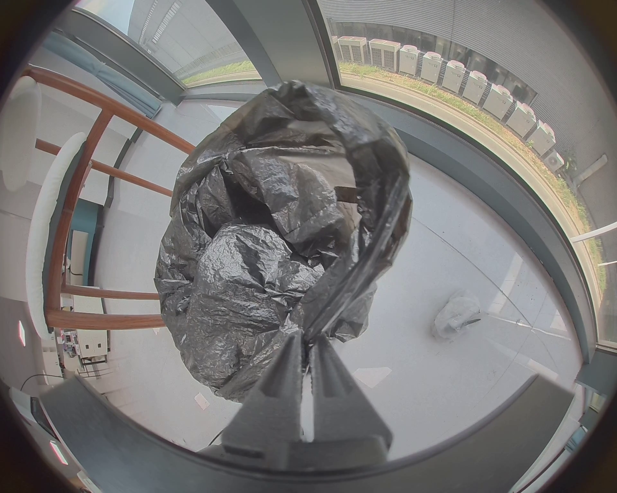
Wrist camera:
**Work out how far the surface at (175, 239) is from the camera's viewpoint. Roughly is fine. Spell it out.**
six inches

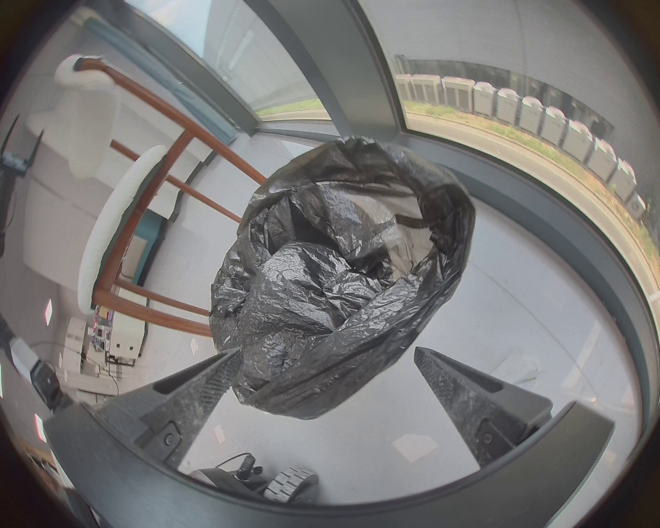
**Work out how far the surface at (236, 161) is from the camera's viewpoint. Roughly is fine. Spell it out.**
fifteen inches

